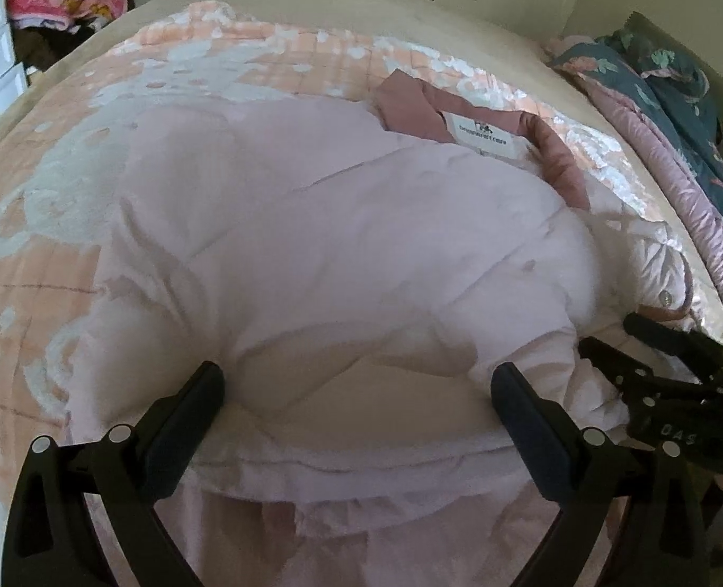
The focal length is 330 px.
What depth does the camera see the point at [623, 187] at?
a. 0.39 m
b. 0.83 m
a.

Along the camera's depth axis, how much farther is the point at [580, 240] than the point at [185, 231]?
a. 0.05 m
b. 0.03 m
a.

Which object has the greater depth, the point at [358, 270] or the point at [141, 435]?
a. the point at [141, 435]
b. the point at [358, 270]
b.

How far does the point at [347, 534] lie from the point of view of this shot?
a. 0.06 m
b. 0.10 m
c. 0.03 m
b.

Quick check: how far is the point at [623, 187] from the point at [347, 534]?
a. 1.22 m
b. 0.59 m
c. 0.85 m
b.

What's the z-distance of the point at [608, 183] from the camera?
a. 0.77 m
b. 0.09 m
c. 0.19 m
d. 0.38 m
d.

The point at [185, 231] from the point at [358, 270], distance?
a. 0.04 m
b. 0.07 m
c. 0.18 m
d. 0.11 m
b.

